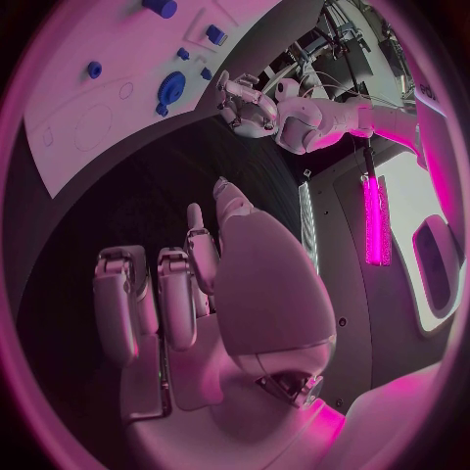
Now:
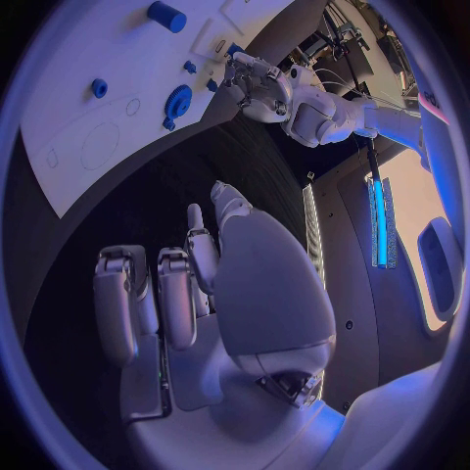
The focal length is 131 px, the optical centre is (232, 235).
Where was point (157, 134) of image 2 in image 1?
[150, 119]
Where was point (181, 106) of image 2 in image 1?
[174, 92]
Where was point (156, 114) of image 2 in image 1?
[149, 99]
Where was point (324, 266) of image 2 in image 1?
[318, 263]
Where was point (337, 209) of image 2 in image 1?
[332, 207]
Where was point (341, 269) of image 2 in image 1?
[335, 267]
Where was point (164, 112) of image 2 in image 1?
[156, 97]
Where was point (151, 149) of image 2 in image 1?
[144, 135]
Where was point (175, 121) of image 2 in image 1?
[168, 107]
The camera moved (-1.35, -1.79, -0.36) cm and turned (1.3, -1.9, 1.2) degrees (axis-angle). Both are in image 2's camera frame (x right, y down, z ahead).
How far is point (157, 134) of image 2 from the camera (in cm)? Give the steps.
Match in image 1: (150, 119)
Lens distortion: too large to triangulate
Estimated depth ≈ 22.0 cm
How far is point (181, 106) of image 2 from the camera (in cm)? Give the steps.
Match in image 1: (174, 92)
Lens distortion: too large to triangulate
Estimated depth ≈ 19.0 cm
